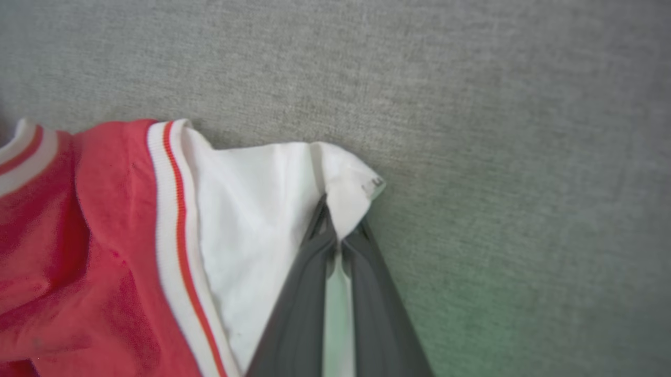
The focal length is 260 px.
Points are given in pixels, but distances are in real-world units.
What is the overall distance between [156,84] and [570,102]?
0.154 meters

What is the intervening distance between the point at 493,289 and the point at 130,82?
0.166m

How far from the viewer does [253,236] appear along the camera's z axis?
0.316ft

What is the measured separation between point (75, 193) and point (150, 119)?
4.4cm

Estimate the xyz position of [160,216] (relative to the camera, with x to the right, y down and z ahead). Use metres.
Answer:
(-0.068, 0.012, 0.099)

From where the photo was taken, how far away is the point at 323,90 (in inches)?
3.64

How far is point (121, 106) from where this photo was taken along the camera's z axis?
0.365 feet

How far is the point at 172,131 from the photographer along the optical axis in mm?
98

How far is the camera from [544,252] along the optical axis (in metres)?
0.081

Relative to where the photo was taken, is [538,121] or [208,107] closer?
[538,121]

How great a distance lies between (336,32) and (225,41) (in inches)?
1.76

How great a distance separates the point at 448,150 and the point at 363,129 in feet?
0.098

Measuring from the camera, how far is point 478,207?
8.4cm

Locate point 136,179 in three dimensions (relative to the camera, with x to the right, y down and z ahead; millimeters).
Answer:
(-79, -2, 100)

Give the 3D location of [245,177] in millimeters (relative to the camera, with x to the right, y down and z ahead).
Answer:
(-33, -3, 95)

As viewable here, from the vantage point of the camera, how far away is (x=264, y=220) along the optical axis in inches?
3.74

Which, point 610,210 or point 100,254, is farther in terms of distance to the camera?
point 100,254

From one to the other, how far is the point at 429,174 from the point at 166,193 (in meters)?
0.099

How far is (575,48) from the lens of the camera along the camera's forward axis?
0.253ft

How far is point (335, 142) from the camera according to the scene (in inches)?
3.63
